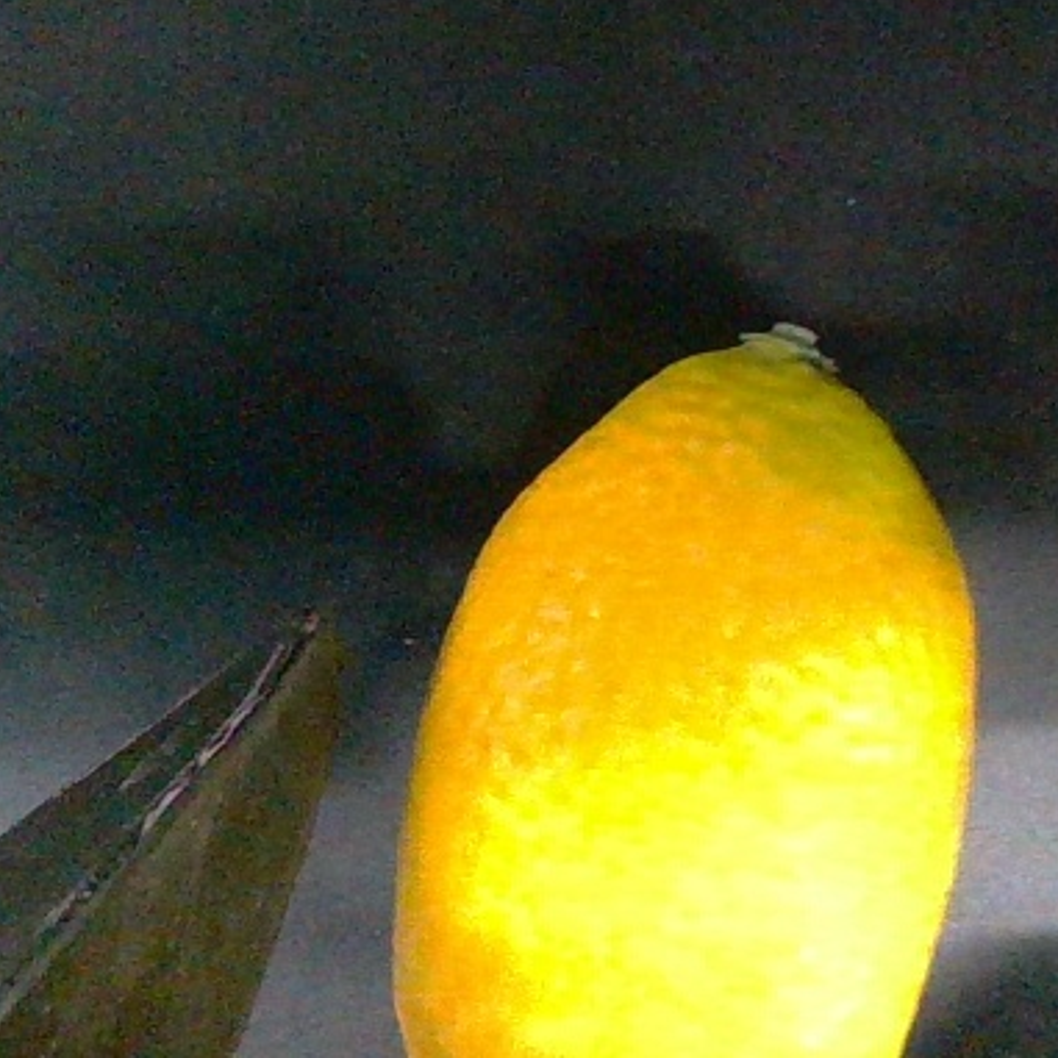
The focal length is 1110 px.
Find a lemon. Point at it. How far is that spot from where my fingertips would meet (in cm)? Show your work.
Where the fingertips would meet: at (774, 653), depth ≈ 10.0 cm
Lemon: at (684, 820), depth ≈ 8.0 cm
Ahead = object depth - fingertip depth = 8.0 - 10.0 = -2.0 cm
Right of the fingertips ≈ -0.8 cm
Down from the fingertips ≈ 0.8 cm
Straight-line distance = √(ahead² + right² + down²) = √((-2.0)² + (-0.8)² + 0.8²) = 2.3 cm
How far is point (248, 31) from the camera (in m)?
0.123
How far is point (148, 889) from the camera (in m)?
0.071
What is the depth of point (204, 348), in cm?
12.4
